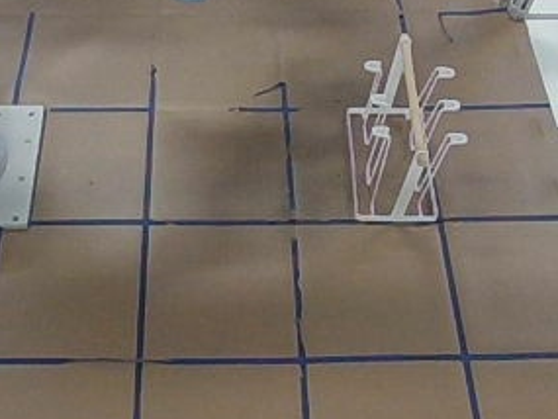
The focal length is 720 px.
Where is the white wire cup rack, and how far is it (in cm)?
(396, 157), 123.2 cm
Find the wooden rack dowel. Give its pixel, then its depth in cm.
(418, 139), 103.1 cm
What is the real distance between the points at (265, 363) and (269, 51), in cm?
62.7
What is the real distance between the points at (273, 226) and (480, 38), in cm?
58.6
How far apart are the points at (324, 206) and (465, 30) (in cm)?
50.4
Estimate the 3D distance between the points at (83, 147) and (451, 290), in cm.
65.6
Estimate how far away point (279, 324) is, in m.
1.090
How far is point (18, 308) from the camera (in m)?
1.108
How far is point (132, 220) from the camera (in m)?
1.181
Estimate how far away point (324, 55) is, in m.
1.358
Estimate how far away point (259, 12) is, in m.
1.418
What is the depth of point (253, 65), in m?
1.351
